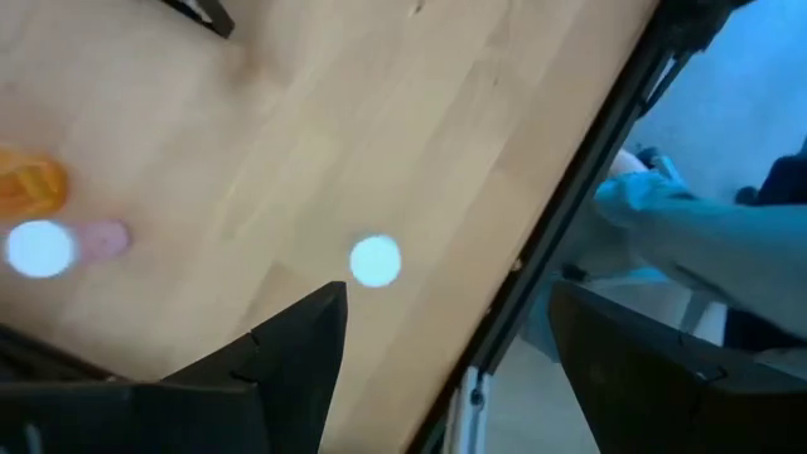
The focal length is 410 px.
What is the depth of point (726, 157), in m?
1.259
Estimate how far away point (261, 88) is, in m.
0.255
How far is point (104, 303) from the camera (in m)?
0.247
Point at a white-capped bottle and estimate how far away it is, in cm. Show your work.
Position in the image: (376, 262)
Opposite edges: (349, 261), (400, 261)
Span in the image = 400 - 349 = 51 px
True span ~ 2.6 cm
Distance = focal length * true span / span in the image = 410 * 2.6 / 51 = 20.9 cm
